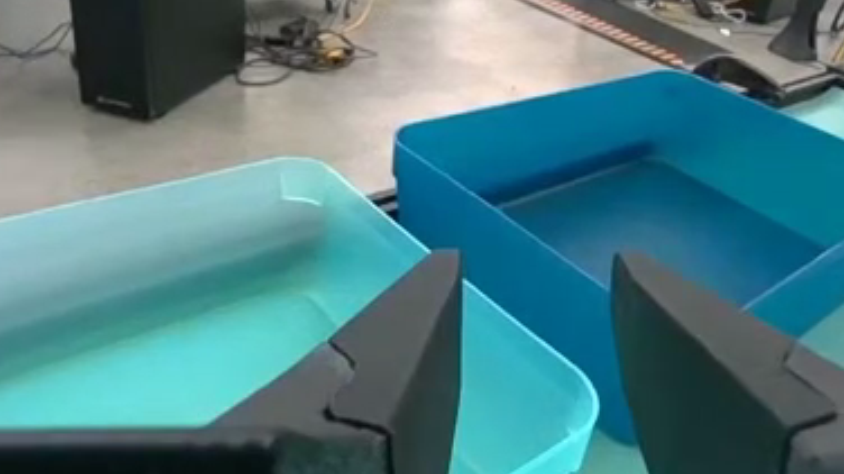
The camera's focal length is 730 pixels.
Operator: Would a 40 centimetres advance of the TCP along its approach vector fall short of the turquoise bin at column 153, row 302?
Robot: No.
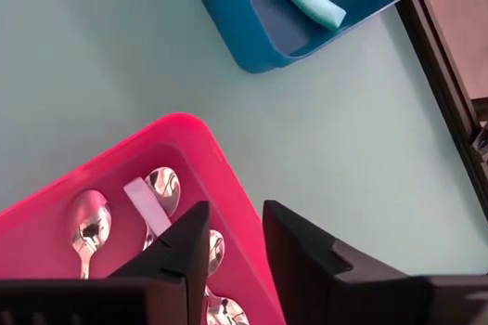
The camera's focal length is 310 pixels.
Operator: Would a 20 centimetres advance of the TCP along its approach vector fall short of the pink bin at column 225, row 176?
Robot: No.
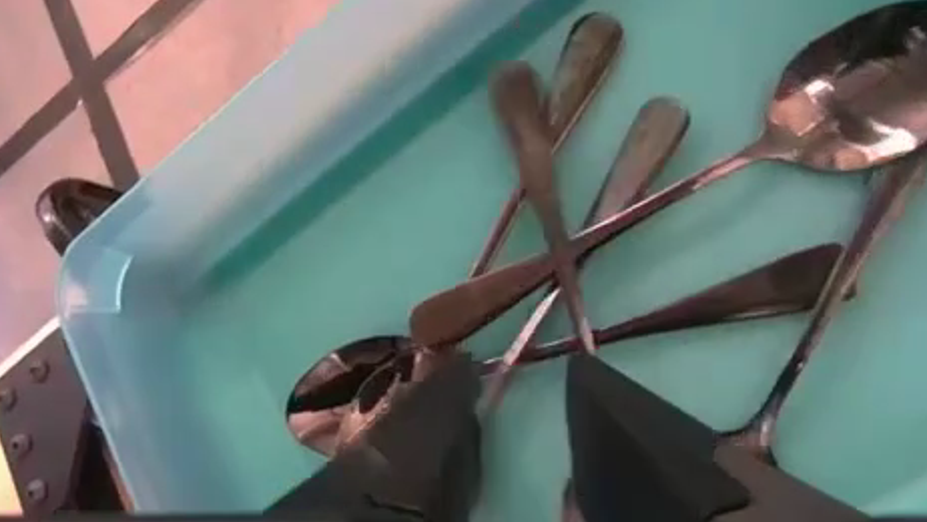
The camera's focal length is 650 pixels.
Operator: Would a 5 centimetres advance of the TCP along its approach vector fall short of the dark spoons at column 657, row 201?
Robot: Yes.
